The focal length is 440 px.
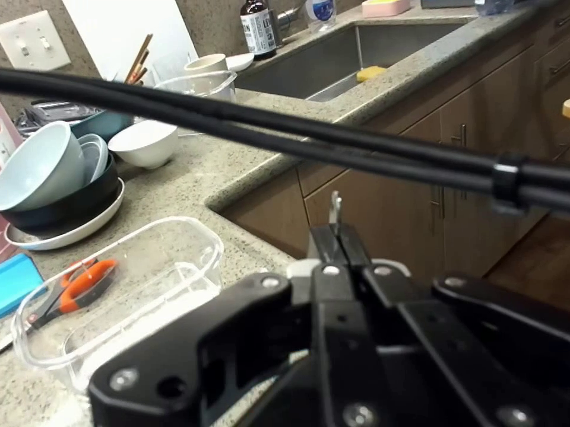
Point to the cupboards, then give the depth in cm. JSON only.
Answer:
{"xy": [379, 219], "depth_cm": 93.5}

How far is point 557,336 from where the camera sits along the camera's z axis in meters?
0.102

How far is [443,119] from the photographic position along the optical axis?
0.972 metres

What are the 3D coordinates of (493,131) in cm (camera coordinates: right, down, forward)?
(52.1, -20.7, 113.3)

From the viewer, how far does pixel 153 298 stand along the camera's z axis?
1.496ft

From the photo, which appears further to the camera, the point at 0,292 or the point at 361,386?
the point at 0,292

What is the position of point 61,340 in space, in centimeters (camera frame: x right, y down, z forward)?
(-22.8, 13.0, 42.9)

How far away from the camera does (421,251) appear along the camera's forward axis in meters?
1.102

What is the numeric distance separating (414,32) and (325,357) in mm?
1290

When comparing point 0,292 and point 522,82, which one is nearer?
point 0,292

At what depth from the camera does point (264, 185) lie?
68.7 centimetres

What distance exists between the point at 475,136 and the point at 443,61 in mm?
274

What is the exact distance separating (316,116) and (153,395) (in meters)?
0.729

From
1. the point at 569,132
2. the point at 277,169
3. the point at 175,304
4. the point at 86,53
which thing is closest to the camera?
the point at 175,304

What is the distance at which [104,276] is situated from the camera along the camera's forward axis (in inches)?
19.21

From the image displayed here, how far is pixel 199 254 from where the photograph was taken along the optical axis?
0.504m

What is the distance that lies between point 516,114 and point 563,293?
60.6cm

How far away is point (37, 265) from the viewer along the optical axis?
1.840 ft
